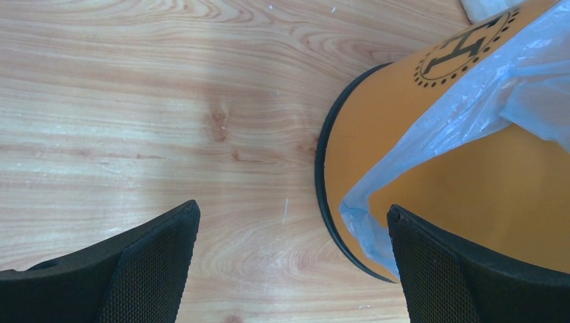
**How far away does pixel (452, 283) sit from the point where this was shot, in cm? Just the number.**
8.5

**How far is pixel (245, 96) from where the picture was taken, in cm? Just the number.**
28.0

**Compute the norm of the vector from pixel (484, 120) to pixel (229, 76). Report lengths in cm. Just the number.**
20.1

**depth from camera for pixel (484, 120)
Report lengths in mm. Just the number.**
140

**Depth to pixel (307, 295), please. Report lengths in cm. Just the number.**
29.3

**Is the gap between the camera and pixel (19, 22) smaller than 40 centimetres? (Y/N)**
Y

